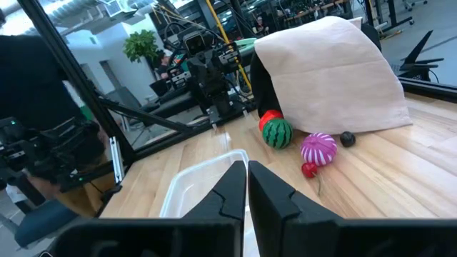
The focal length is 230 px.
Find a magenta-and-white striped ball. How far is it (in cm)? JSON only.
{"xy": [319, 143], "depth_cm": 36.7}
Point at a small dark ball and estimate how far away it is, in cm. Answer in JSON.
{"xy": [346, 138], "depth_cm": 39.1}
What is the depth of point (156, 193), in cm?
52.6
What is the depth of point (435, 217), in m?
0.235
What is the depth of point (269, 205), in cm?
7.1
